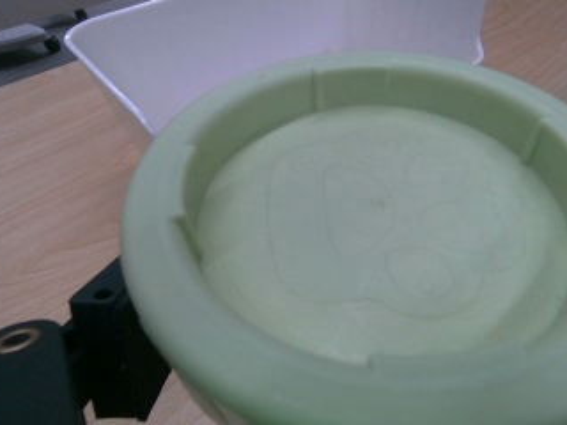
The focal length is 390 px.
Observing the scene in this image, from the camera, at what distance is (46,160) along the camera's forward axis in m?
0.297

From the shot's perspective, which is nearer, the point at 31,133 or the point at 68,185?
the point at 68,185

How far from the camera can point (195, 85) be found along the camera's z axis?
0.931ft

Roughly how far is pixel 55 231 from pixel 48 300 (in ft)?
0.167

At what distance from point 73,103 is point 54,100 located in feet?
0.071

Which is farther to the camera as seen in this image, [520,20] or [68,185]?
[520,20]

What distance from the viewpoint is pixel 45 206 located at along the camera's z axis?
0.264 metres

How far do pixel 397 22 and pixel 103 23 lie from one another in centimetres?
20.6

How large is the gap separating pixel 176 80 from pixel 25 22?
1.310 m

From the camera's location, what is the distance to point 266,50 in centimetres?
29.9

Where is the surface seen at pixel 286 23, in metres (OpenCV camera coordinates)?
(0.003, -0.146, 0.298)

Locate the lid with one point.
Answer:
(397,247)

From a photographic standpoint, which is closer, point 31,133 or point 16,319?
point 16,319

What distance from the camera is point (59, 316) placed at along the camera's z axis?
0.207 meters

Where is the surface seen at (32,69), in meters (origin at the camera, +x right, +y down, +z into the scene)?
(-1.054, -0.605, 1.730)

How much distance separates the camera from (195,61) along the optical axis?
27.4 cm

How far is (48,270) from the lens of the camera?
22.8 centimetres

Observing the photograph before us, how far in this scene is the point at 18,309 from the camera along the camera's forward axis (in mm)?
213
